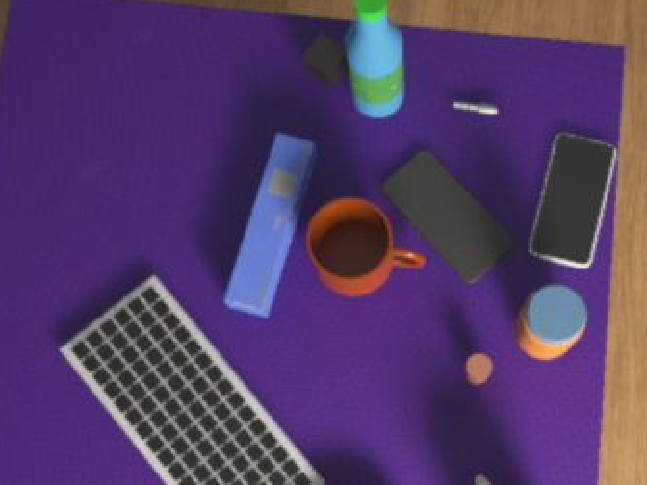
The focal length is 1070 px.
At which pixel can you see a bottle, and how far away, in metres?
[374,56], 1.104 metres

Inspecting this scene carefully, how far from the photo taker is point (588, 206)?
119.7 centimetres

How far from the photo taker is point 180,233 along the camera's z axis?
123.6 centimetres

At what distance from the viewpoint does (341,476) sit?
115.3 centimetres

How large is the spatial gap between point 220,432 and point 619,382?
1.00m

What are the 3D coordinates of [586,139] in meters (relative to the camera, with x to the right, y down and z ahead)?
(0.302, -0.120, 1.217)

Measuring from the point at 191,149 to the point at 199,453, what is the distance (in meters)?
0.35

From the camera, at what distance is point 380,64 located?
1.11m

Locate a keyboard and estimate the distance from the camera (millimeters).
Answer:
[193, 418], 1168 millimeters

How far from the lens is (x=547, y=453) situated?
114.1cm

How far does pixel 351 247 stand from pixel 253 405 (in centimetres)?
20.8

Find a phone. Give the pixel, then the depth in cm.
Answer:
(447, 216), 120.7 cm

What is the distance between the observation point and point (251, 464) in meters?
1.15

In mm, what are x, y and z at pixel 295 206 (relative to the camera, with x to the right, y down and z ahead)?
(-31, -39, 1197)

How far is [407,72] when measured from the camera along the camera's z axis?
4.144 ft

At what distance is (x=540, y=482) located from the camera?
113.4 centimetres
